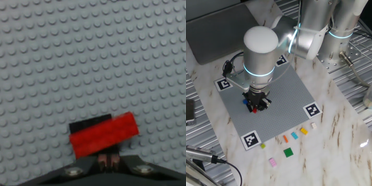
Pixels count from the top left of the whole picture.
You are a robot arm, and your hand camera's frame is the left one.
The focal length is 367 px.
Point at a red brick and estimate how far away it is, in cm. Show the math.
Pixel: (104, 135)
Edge pixels: (73, 147), (136, 122)
Size in pixels = √((136 − 73)² + (147 − 122)²) = 68 px
Actual size ≈ 4.8 cm
Depth = focal length × actual size ÷ size in pixels = 367 × 4.8 ÷ 68 = 25.9 cm
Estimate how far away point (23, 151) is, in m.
0.262
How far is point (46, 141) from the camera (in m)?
0.267
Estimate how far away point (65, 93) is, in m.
0.269
